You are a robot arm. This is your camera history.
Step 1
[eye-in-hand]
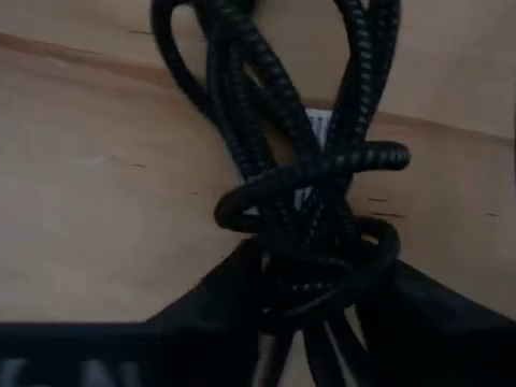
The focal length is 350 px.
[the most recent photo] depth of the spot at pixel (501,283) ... 4.5 inches
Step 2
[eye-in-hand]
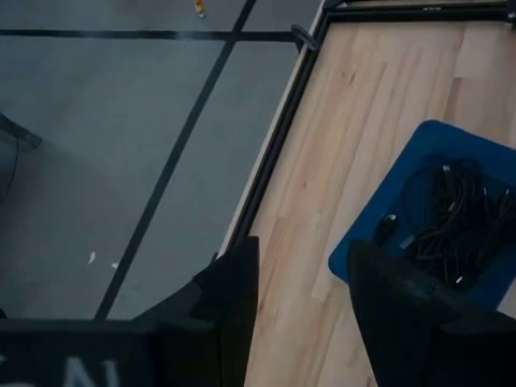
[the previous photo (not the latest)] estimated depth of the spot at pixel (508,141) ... 4.2 inches
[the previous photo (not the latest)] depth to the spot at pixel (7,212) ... 5.0 inches
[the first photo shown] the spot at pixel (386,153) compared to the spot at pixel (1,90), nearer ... the spot at pixel (386,153)
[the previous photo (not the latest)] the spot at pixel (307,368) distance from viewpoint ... 4.8 inches
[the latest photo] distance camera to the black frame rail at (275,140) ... 25.0 inches
